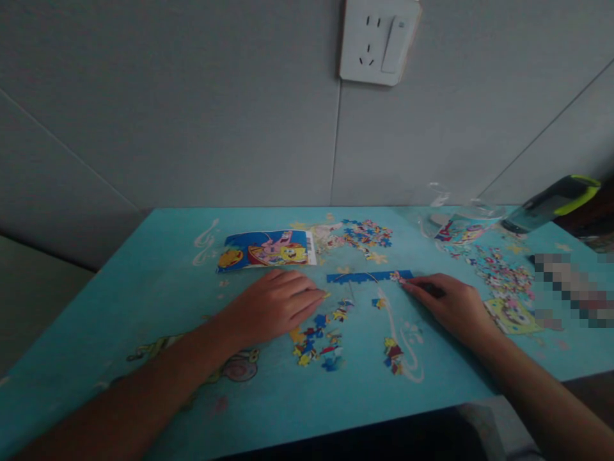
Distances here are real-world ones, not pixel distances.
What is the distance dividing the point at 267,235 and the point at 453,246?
38.4 cm

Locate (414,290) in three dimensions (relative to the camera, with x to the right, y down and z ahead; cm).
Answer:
(16.9, 12.6, 28.5)

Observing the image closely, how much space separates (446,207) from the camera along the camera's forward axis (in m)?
0.405

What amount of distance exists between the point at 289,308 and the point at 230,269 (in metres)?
0.157

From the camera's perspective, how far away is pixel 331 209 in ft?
1.573

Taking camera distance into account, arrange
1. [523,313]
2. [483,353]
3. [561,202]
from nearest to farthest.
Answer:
[483,353] → [523,313] → [561,202]

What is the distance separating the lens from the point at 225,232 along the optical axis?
430mm

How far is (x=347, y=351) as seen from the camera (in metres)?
0.248

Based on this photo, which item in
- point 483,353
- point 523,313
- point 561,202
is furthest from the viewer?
point 561,202

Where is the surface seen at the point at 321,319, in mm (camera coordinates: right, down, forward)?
(21, 168, 283)

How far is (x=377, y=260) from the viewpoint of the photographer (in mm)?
353

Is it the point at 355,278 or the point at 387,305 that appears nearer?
the point at 387,305

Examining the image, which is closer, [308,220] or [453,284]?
[453,284]

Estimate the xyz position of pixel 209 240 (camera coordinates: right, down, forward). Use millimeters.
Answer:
(-177, 25, 416)

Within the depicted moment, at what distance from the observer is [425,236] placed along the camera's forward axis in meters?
0.393

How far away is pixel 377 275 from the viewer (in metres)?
0.329

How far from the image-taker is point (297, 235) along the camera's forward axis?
39.8 cm

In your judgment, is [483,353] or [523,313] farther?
[523,313]

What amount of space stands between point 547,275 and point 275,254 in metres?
0.557

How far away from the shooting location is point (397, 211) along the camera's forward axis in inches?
18.35

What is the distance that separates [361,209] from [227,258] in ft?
1.031

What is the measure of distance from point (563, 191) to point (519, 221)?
0.155m

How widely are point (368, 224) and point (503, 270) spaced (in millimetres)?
294
